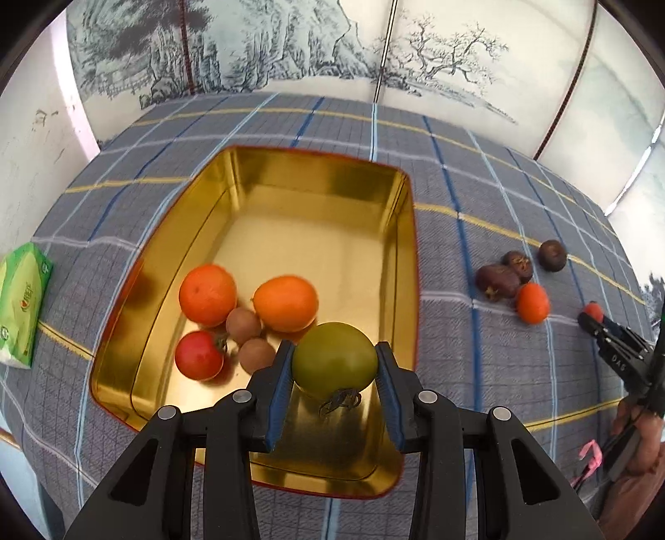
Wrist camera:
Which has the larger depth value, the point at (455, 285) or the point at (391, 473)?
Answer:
The point at (455, 285)
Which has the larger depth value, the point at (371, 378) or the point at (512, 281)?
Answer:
The point at (512, 281)
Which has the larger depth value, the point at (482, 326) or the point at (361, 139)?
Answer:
The point at (361, 139)
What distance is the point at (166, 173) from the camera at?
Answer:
25.2 cm
